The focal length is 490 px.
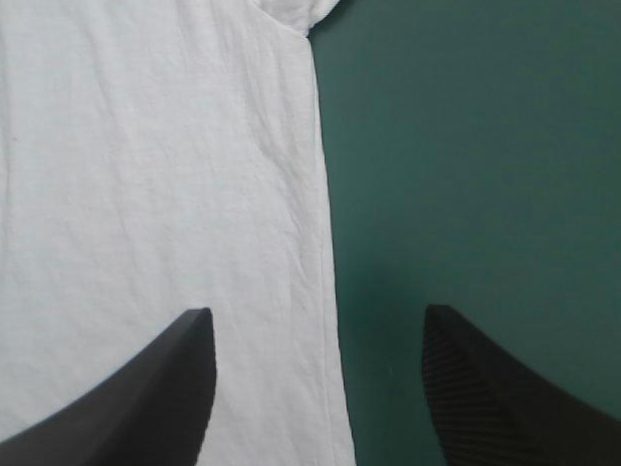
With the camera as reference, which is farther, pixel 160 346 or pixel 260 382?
pixel 260 382

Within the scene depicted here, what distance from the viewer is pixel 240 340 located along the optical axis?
0.305 metres

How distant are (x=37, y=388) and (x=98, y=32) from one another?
0.798 feet

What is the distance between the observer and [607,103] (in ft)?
0.996

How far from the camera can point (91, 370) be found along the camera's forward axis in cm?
31.8

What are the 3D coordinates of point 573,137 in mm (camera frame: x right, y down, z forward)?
(161, -58, 304)

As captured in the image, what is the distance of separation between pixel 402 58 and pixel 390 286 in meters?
0.148

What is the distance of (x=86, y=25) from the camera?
0.349 m

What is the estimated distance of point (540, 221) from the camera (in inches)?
11.86

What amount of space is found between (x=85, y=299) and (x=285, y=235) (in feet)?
0.450

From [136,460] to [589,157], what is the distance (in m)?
0.309

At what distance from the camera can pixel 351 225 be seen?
1.030ft

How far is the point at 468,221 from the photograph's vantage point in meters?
0.306

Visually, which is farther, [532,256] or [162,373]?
[532,256]

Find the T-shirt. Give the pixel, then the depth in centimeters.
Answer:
(138, 175), 33.1 centimeters

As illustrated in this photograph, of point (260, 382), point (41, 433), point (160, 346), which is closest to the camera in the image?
point (41, 433)

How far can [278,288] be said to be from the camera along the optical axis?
311 millimetres

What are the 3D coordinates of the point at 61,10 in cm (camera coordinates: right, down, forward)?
(-17.9, -16.0, 35.2)
